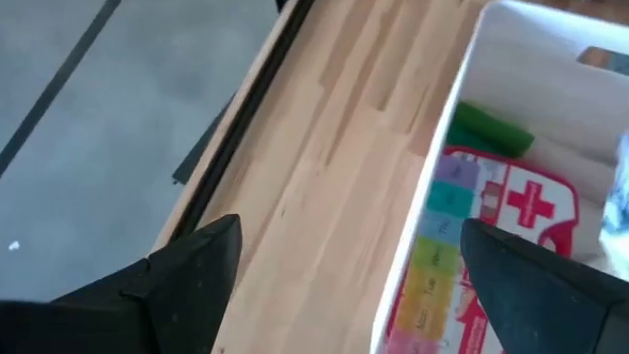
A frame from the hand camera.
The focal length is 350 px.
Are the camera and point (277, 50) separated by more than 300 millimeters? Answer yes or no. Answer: yes
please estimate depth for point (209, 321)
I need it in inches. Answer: about 3.3 inches
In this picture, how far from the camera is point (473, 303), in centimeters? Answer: about 35.3 centimeters
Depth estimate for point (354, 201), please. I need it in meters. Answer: about 0.494 meters
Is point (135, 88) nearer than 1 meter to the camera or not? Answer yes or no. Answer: no
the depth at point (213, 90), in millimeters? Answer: about 1537 millimeters
